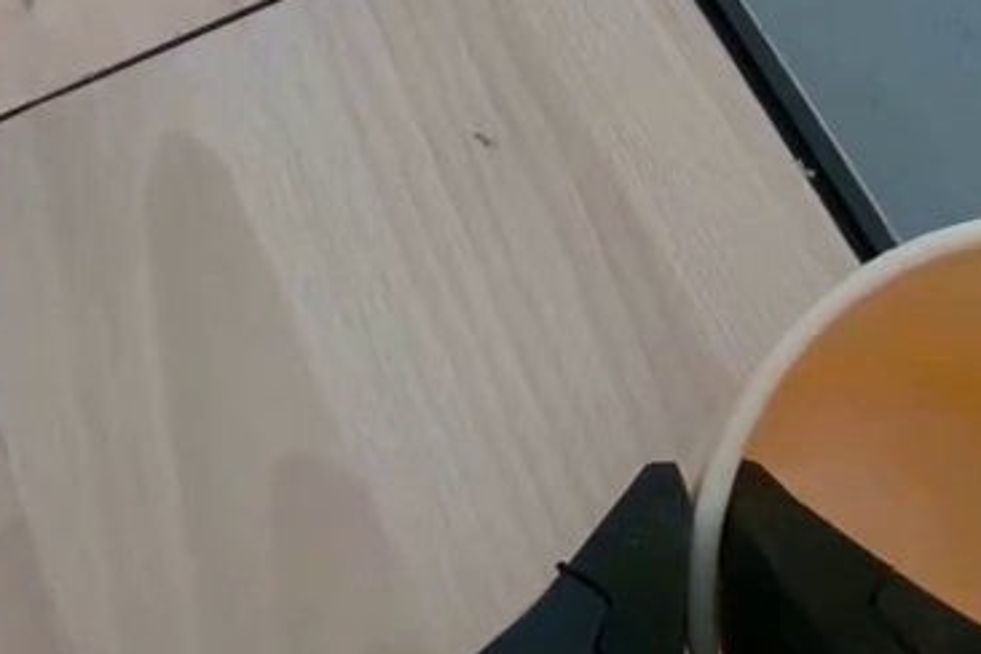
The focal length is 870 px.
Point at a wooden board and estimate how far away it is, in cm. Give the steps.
Position in the image: (389, 264)
Edge pixels: (19, 485), (787, 154)
Size in the image = √((787 − 19)² + (485 − 154)²) = 836 px
Actual size ≈ 19.2 cm
Depth = focal length × actual size / size in the image = 870 × 19.2 / 836 = 20.0 cm
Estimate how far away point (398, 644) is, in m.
0.18
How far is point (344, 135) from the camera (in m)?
0.21
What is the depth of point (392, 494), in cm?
18.9
